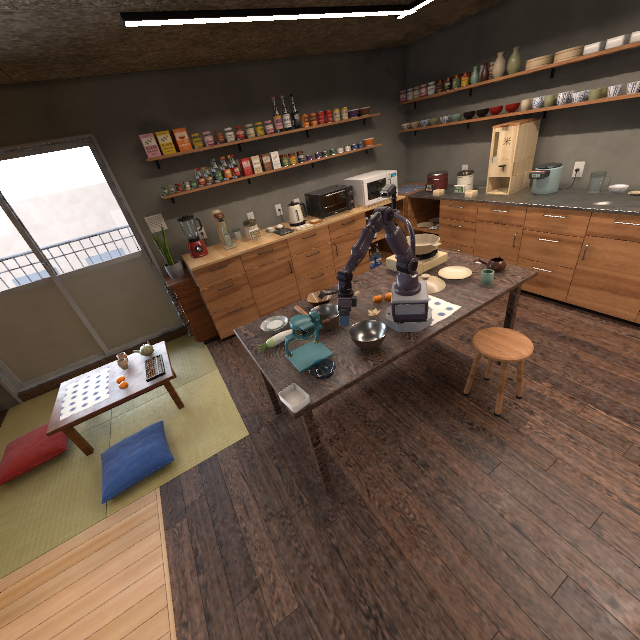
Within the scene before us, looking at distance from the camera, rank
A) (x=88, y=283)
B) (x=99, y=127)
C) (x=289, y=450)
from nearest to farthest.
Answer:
(x=289, y=450)
(x=99, y=127)
(x=88, y=283)

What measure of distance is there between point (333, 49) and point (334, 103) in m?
0.44

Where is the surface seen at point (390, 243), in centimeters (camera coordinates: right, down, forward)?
(30.5, -33.1, 128.8)

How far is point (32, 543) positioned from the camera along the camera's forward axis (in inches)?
65.95

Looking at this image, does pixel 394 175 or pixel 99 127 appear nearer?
pixel 99 127

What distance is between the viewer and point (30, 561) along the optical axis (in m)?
1.60

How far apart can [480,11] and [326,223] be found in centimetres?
229.0

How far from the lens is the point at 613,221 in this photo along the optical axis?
2.08m

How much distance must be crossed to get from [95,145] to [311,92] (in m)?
2.09

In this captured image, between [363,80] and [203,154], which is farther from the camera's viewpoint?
[363,80]

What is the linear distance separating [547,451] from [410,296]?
115.6 centimetres

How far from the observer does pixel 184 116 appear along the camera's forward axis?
2.64m

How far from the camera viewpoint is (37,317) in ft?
8.95

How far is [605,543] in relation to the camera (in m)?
1.25

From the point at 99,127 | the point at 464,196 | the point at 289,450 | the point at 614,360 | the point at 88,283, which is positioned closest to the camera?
the point at 289,450

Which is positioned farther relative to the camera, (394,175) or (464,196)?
(394,175)

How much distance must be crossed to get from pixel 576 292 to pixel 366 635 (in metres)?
2.75

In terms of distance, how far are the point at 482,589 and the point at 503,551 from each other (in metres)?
0.18

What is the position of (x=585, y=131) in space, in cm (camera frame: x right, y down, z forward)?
(216.5, -153.7, 242.6)

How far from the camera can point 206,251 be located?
2.87 metres

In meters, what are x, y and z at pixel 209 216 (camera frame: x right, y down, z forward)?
(-1.132, -1.060, 3.046)

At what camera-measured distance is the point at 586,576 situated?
1.18 metres

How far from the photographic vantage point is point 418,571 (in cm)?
127.9
